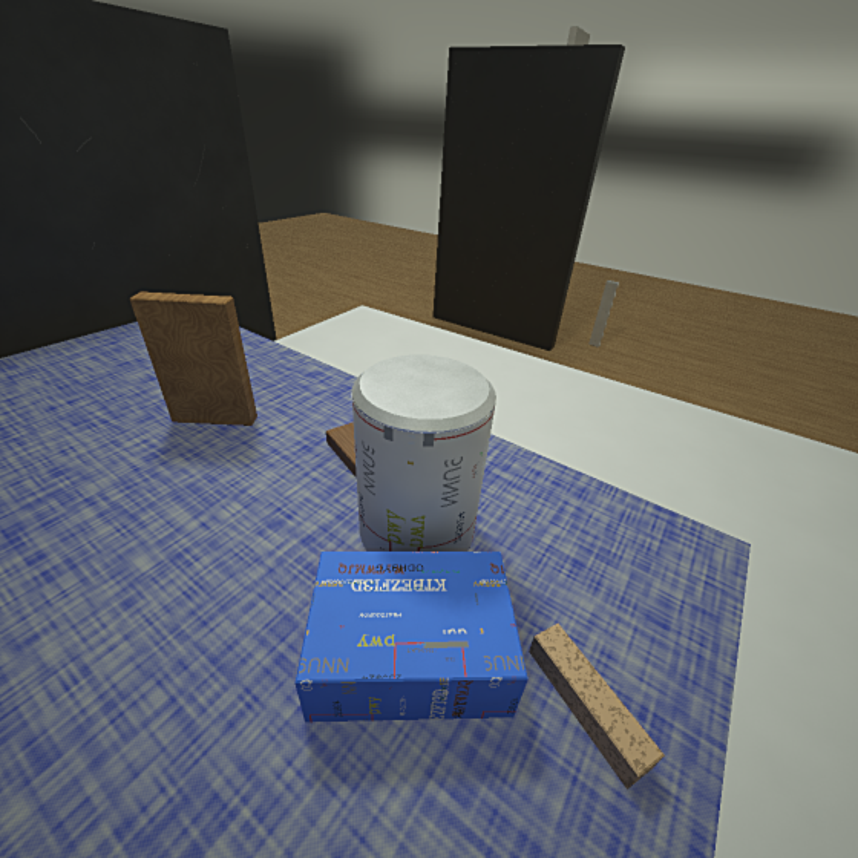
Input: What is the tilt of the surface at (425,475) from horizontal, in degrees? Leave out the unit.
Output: 90
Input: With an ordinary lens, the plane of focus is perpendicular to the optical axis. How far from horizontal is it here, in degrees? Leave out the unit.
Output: 55
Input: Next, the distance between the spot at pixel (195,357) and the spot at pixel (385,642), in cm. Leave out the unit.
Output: 26.1
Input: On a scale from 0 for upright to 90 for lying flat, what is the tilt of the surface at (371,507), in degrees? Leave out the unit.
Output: 0
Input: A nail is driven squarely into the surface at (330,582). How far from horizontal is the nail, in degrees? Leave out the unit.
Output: 90
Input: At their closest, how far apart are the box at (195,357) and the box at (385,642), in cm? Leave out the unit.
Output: 18.2
